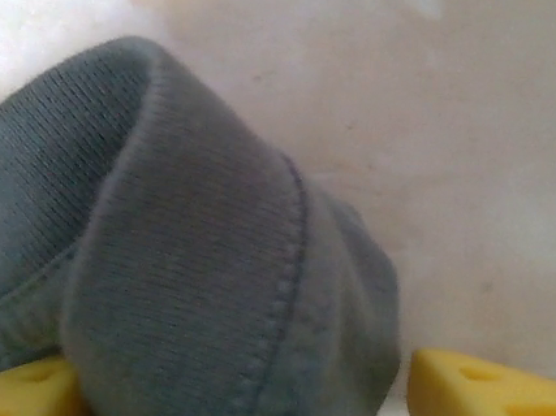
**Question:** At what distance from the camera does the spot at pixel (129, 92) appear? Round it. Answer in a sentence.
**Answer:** Measured from the camera, the spot at pixel (129, 92) is 3 inches away.

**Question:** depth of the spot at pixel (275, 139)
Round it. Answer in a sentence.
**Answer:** Relative to the camera, the spot at pixel (275, 139) sits at a depth of 4 inches.

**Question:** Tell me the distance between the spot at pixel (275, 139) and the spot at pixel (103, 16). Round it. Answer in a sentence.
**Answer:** Measured in 3D, the distance from the spot at pixel (275, 139) to the spot at pixel (103, 16) is 2 inches.

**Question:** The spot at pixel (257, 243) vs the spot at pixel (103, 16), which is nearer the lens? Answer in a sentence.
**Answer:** Between the spot at pixel (257, 243) and the spot at pixel (103, 16), the lens is nearest to the spot at pixel (257, 243).

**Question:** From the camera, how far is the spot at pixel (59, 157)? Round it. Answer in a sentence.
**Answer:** The spot at pixel (59, 157) appears at a camera distance of 3 inches.

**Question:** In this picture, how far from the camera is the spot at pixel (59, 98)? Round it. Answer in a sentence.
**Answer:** The depth of the spot at pixel (59, 98) is 3 inches.

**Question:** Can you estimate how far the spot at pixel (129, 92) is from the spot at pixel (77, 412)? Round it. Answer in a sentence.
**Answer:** Measured in 3D, the distance from the spot at pixel (77, 412) to the spot at pixel (129, 92) is 2 inches.

